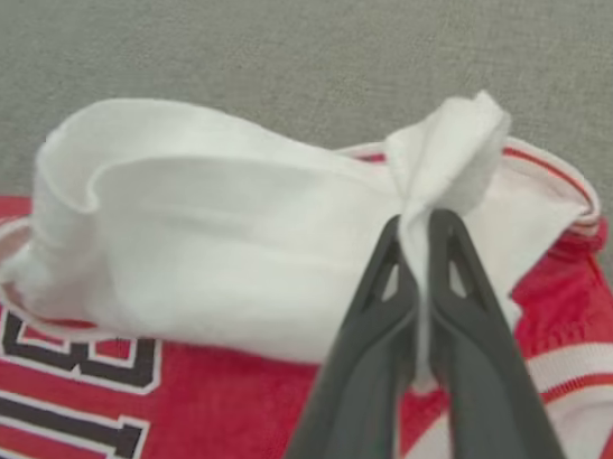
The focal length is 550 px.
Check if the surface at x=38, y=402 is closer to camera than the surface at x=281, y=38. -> Yes
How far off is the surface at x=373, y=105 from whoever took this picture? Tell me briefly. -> Measured from the camera, the surface at x=373, y=105 is 22.0cm away.
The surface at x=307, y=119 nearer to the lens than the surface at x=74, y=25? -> Yes
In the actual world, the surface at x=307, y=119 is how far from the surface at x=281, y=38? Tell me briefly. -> Measured point to point, the surface at x=307, y=119 and the surface at x=281, y=38 are 5.9cm apart.
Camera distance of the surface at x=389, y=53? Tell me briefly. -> From the lens, the surface at x=389, y=53 is about 23.6cm away.
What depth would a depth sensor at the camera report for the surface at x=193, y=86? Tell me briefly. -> The range from the camera to the surface at x=193, y=86 is 25.0cm.
